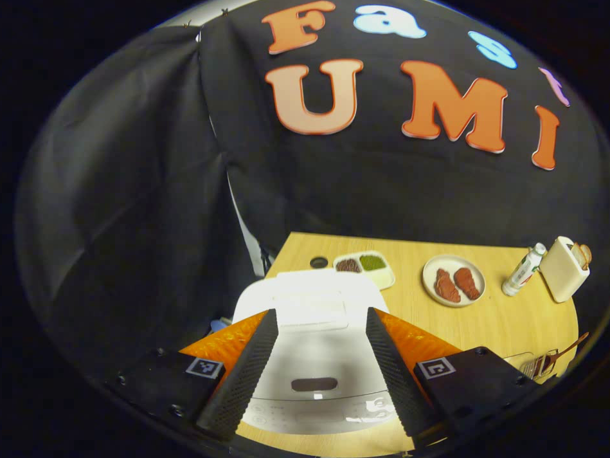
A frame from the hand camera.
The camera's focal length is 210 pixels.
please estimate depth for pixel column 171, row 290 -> 647 mm.
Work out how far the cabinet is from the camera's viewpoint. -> This photo doesn't show any cabinet.
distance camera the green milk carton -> I can't find the green milk carton in this picture.
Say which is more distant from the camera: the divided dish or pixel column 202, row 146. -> Pixel column 202, row 146.
